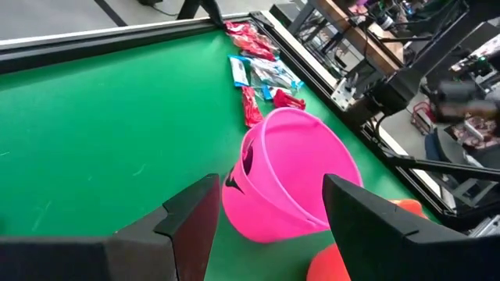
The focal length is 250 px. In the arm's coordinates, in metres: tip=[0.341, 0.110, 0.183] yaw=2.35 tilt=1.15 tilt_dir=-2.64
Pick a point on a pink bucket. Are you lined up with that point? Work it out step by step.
Pink bucket: pixel (289, 172)
Spot straight below the gripper: below the image
Offset right in the image ≈ 0.150 m
Offset up in the image ≈ 0.157 m
Image right, in the arm's axes = (cos(yaw), sin(yaw)) = (cos(2.35), sin(2.35)) = (-0.703, 0.711)
Image up, in the arm's axes = (-sin(yaw), cos(yaw)) = (-0.711, -0.703)
Move = offset right × image right + offset up × image up = 0.150 × (-0.703, 0.711) + 0.157 × (-0.711, -0.703) = (-0.217, -0.004) m
New position = tip + move = (0.341, 0.110) + (-0.217, -0.004) = (0.124, 0.106) m
Length of the move = √((-0.217)² + (-0.004)²) = 0.217 m
Lined up (within 0.02 m)? 0.217 ≥ 0.02, so no
